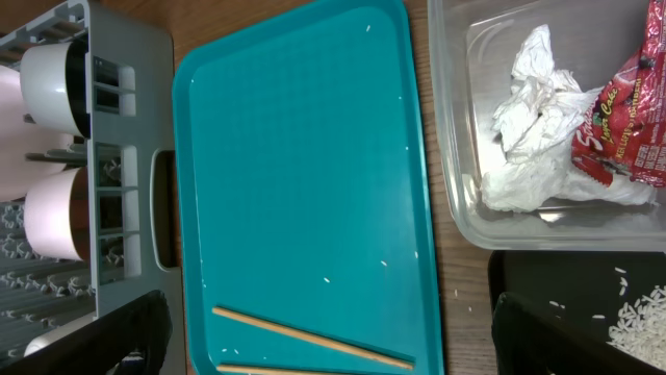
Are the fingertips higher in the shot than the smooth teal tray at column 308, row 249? no
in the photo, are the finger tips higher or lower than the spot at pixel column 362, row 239 lower
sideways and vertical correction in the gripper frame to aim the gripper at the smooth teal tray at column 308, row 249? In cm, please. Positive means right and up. (-2.4, -13.5)
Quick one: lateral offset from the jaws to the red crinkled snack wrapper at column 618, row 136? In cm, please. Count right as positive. 17.2
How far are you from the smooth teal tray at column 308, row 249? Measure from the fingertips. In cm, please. 26.0
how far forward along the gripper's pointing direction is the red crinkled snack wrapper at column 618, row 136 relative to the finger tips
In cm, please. 12.4
